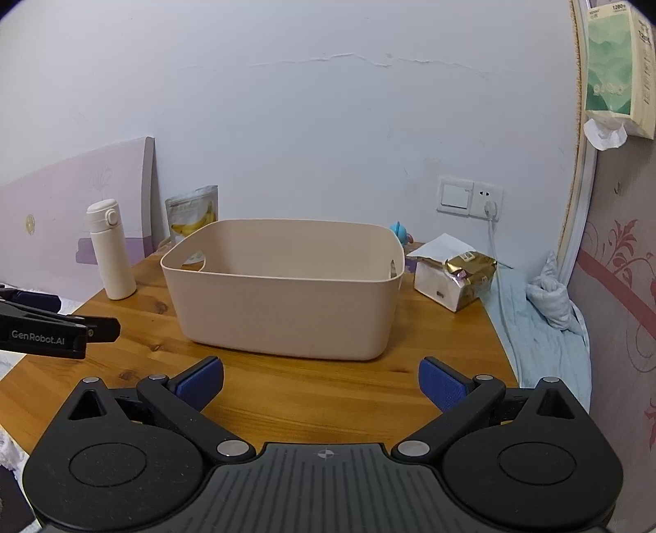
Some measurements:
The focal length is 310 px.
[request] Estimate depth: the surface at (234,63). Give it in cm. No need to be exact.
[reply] 59 centimeters from the camera.
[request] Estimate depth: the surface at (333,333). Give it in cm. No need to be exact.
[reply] 33 centimeters from the camera.
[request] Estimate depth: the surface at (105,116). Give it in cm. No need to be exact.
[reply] 68 centimeters from the camera.
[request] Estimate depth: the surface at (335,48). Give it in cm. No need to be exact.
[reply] 55 centimeters from the camera.
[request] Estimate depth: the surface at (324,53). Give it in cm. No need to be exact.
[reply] 56 centimeters from the camera.
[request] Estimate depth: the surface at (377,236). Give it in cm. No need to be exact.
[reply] 46 centimeters from the camera.
